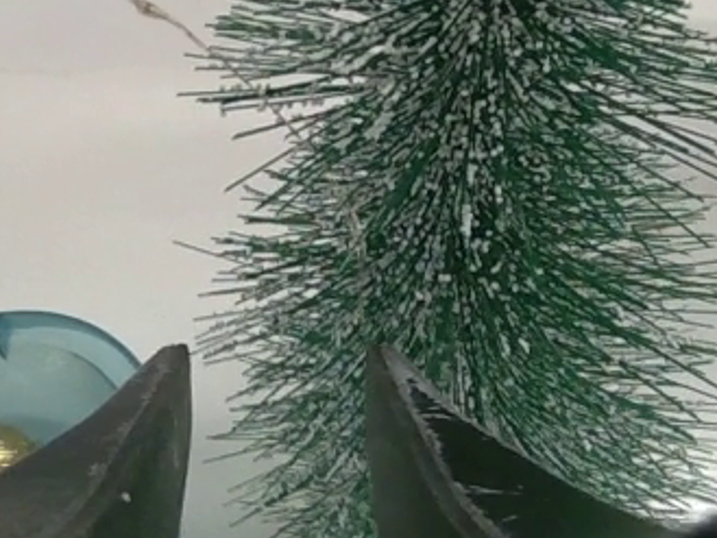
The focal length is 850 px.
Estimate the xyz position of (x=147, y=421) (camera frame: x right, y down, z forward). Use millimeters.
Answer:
(-27, 19, 105)

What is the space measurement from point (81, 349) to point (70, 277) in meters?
0.126

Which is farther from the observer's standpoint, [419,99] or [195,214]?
[195,214]

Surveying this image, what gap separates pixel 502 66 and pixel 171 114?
46.1 centimetres

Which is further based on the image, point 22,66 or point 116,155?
point 22,66

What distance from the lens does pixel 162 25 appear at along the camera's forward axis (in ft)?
1.968

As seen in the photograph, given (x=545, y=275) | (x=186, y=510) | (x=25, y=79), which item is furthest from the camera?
(x=25, y=79)

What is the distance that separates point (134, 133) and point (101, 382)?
223mm

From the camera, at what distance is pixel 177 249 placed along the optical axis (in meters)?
0.493

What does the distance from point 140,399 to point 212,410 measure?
33.0cm

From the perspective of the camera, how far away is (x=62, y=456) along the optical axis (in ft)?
0.305

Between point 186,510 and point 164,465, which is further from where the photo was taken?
point 186,510

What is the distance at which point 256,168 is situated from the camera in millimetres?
522

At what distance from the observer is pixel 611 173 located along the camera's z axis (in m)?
0.132

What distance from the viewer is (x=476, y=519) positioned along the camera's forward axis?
3.01 inches

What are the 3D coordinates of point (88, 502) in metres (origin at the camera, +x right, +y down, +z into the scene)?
(-0.026, 0.022, 0.080)

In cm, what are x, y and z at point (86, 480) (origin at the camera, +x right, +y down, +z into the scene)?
(-2.8, 2.2, 8.6)

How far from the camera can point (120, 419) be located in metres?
0.106

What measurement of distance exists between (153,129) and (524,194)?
44.7 cm

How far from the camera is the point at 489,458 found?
9.6 centimetres

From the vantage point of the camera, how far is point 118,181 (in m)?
0.524

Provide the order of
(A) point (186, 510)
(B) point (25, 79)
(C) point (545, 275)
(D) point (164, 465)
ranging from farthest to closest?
(B) point (25, 79), (A) point (186, 510), (C) point (545, 275), (D) point (164, 465)

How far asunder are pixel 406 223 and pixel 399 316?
0.018m
